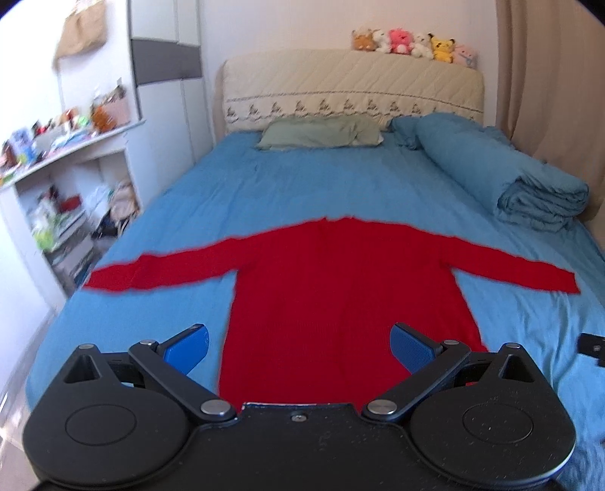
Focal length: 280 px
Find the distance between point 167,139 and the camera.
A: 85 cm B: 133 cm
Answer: B
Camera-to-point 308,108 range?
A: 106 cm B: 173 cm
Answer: B
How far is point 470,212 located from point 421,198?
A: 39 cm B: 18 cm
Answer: B
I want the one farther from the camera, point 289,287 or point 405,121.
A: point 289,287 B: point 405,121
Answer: B
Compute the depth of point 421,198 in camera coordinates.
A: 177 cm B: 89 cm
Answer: B
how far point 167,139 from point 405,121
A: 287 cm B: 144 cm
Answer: B
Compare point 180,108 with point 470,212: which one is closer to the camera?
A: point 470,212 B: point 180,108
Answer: A
